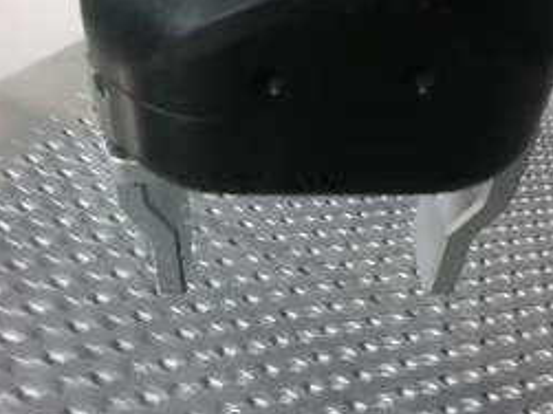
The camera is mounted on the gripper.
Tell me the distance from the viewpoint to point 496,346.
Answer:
0.346 m
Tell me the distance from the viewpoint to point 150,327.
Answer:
0.286 m
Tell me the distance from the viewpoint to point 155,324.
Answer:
0.288 m
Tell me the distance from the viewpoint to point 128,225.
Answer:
0.340 m
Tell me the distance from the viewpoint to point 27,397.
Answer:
0.239 m
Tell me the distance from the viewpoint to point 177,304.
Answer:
0.302 m
